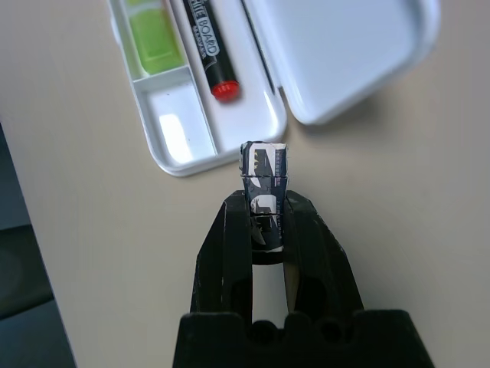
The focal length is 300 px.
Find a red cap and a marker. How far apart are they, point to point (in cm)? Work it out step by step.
Red cap: at (227, 91), depth ≈ 18.6 cm
Marker: at (215, 59), depth ≈ 18.5 cm
Offset in the image plane ≈ 2.1 cm
Depth offset = 18.6 − 18.5 = 0.1 cm
Straight-line distance = √(offset in the image plane² + depth offset²) = √(2.1² + 0.1²) = 2.1 cm
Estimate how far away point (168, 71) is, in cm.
19.3
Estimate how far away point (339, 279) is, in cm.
8.1
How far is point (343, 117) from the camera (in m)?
0.197
